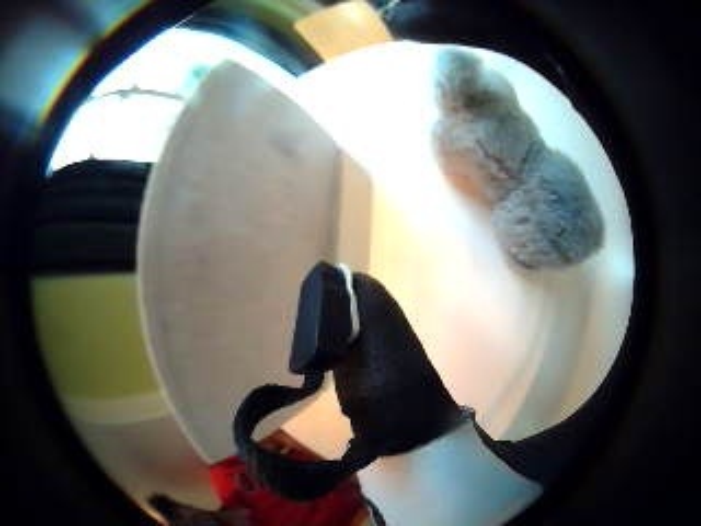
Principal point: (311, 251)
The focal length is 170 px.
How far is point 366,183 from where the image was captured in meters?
0.189
